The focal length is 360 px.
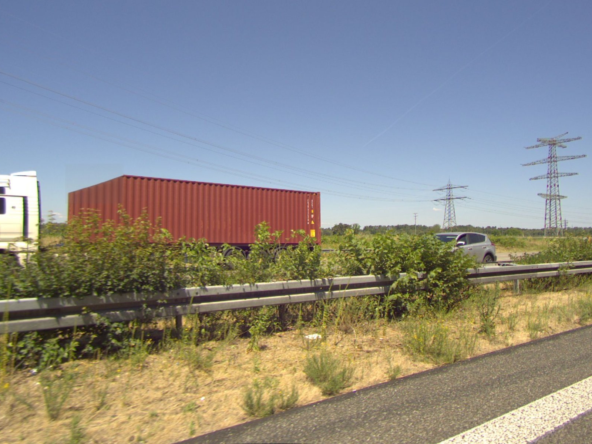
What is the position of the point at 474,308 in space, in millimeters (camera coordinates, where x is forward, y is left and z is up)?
(6648, -3154, -1478)

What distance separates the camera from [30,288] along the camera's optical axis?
3.46m

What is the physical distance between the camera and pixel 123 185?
48.7ft

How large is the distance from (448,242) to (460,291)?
3.03 feet

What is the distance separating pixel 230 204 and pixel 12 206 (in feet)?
30.3

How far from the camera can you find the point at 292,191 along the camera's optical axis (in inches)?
766

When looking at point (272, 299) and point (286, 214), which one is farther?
point (286, 214)

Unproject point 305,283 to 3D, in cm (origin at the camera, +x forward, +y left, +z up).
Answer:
(509, -12, -82)

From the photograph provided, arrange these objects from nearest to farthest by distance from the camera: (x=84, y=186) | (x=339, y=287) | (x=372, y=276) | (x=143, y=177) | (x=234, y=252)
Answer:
1. (x=339, y=287)
2. (x=234, y=252)
3. (x=372, y=276)
4. (x=84, y=186)
5. (x=143, y=177)

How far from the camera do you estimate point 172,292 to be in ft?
13.4

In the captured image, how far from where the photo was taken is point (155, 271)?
13.0ft

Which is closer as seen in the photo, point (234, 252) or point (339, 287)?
point (339, 287)

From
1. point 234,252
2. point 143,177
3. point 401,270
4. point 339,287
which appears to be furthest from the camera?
point 143,177

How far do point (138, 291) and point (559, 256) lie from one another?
434 inches

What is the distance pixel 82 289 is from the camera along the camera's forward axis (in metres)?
3.53

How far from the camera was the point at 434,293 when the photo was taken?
21.6 ft

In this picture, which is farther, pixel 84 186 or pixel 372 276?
pixel 84 186

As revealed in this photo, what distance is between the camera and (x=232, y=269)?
492 cm

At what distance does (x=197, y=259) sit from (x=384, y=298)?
3339 mm

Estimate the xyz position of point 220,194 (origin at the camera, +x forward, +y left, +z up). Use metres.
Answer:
(17.25, 3.63, 1.29)

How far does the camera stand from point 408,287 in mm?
6168

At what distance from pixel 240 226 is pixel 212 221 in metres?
1.43

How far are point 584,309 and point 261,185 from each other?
45.8 feet
